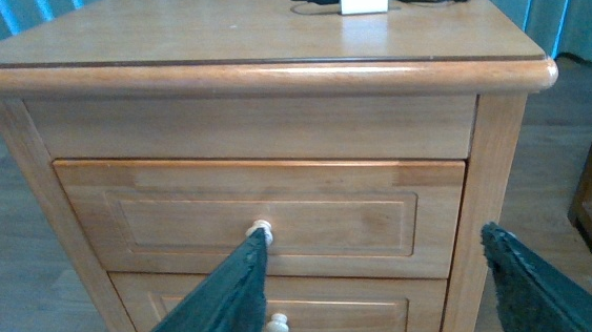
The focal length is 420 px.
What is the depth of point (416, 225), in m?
0.394
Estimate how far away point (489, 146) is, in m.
0.347
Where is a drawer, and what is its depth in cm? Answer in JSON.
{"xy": [349, 218], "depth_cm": 39.3}
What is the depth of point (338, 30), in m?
0.381
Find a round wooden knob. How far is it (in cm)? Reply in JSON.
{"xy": [277, 328], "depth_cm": 47.6}
